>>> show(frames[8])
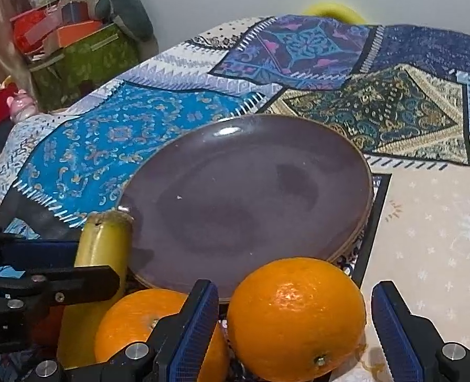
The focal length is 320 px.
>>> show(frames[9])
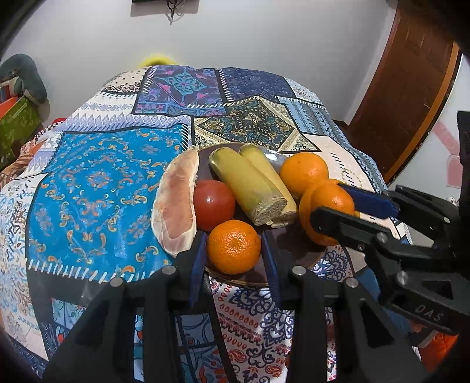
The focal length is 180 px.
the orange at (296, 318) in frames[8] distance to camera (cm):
11.8
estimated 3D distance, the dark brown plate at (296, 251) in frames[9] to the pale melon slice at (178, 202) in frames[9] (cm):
12.9
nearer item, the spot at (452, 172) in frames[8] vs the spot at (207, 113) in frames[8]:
spot at (452, 172) in frames[8]
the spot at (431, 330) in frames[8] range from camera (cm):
7.0
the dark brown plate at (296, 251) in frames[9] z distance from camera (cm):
17.6
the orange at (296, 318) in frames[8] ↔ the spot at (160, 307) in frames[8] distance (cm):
6.2
